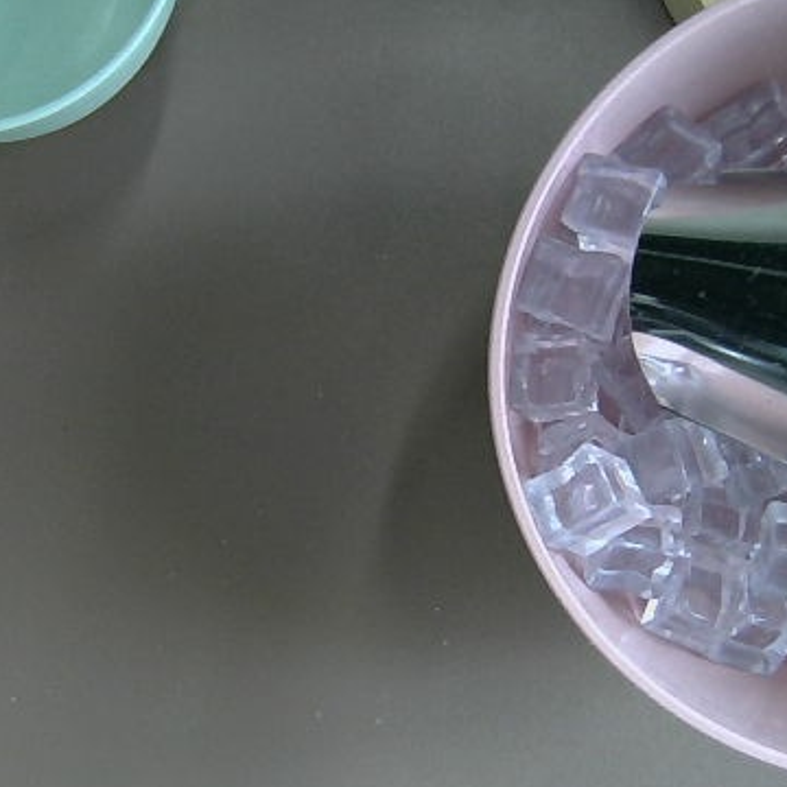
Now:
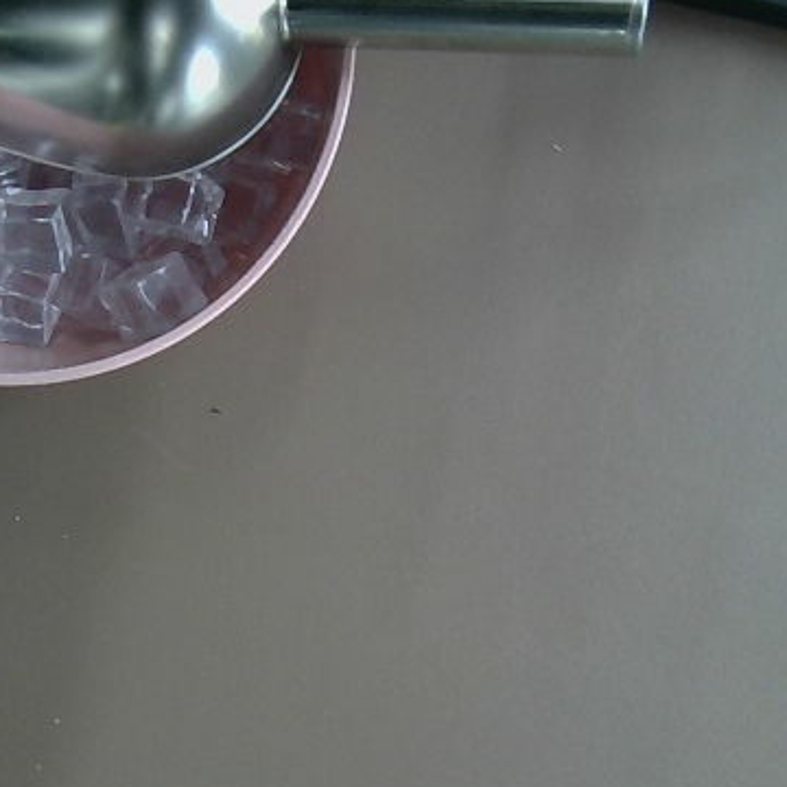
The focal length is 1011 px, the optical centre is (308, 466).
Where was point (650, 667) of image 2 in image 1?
out of view
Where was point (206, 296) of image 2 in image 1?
out of view
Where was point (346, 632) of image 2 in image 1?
out of view
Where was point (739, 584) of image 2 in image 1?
out of view
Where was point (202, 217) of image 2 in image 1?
out of view
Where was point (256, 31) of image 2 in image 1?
out of view
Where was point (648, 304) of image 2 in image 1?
out of view
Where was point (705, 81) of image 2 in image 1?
out of view
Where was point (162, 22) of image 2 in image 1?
out of view
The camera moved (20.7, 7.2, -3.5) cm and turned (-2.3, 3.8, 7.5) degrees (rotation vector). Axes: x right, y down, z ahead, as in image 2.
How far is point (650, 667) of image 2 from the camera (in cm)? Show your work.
Match in image 1: out of view, so can't triangulate
Estimated depth ≈ 39.5 cm
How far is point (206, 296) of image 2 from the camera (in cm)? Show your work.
Match in image 1: out of view, so can't triangulate
Estimated depth ≈ 31.8 cm
